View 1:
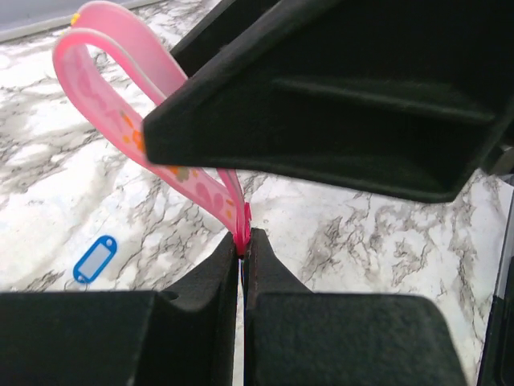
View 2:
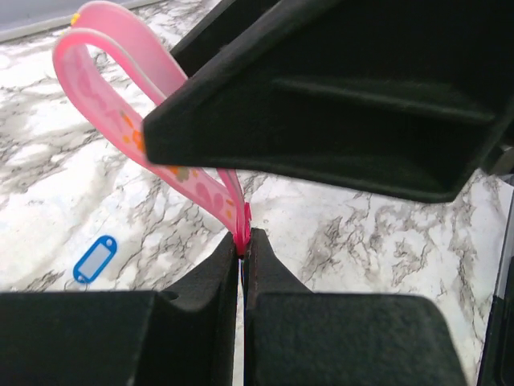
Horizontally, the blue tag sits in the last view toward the left.
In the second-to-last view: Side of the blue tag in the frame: left.
